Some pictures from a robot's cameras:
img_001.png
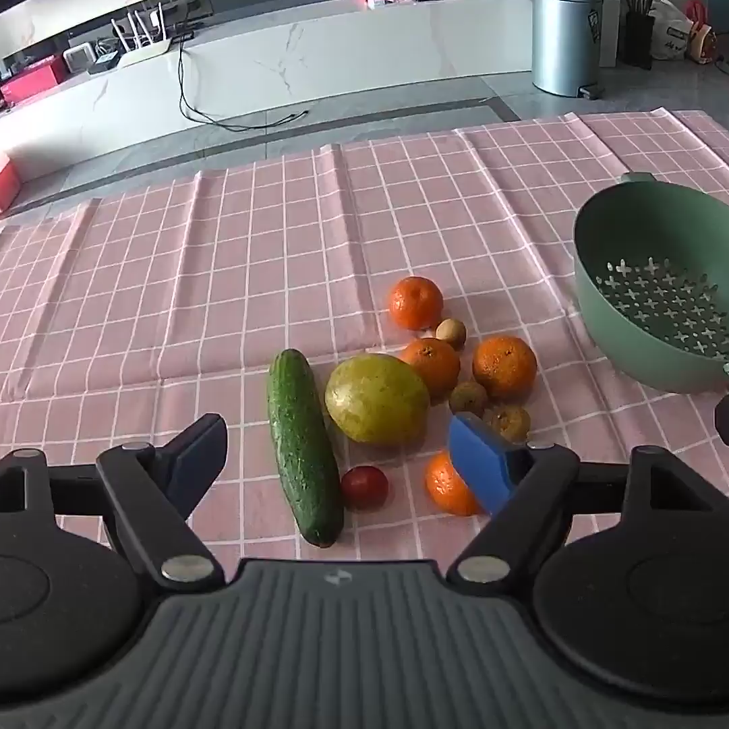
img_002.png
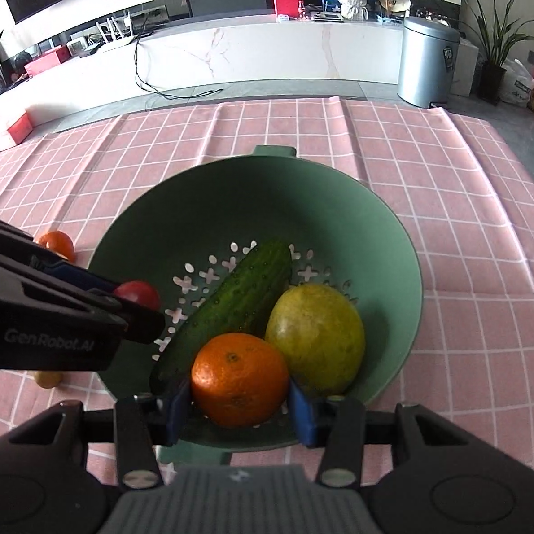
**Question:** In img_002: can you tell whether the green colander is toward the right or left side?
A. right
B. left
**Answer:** B.

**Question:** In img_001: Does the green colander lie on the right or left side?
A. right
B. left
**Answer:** A.

